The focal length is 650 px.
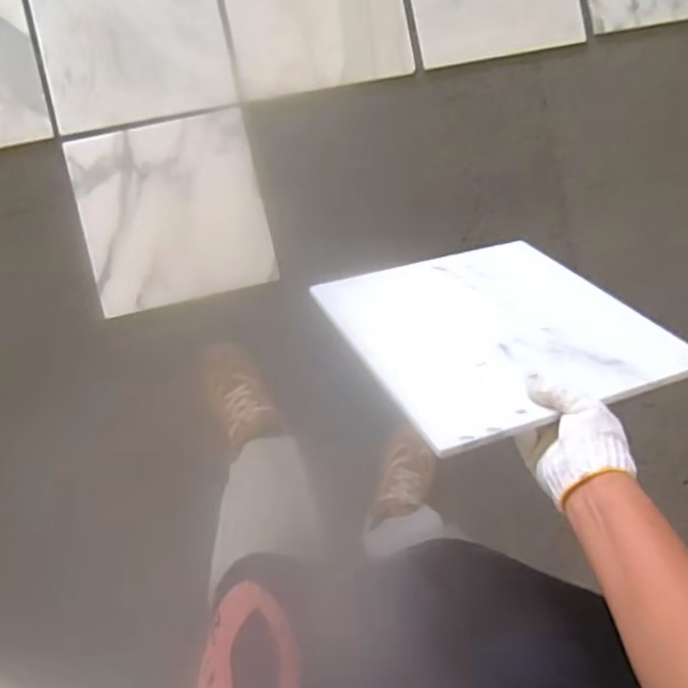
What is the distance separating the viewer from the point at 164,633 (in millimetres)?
1083

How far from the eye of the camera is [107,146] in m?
1.030

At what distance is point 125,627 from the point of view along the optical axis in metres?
1.098

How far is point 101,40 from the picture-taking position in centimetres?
99.3

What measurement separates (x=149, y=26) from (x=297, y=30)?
0.785ft

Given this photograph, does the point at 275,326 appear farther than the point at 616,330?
Yes

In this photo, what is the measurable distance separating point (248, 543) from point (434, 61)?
83.9 cm

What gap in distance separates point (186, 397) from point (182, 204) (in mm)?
322

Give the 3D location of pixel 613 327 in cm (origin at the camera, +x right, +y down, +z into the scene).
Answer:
(28.0, -2.0, 67.7)

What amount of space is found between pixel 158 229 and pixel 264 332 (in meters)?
0.246

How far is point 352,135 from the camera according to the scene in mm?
1103

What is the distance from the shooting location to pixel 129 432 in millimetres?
1103

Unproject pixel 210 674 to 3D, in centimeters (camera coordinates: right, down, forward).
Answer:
(-12.3, 29.7, 61.4)

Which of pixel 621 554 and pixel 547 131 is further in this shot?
pixel 547 131

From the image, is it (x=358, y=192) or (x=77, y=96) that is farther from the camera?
(x=358, y=192)

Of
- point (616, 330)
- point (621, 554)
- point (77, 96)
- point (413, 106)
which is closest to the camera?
point (621, 554)

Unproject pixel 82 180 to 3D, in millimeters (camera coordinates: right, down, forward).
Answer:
(-427, -270, 1029)

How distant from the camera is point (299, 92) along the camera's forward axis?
3.429 ft

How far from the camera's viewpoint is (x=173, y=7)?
1004 millimetres

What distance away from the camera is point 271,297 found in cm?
109.6

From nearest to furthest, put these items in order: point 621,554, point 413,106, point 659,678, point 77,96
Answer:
1. point 659,678
2. point 621,554
3. point 77,96
4. point 413,106

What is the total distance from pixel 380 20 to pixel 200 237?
0.480 metres

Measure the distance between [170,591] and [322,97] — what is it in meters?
0.854
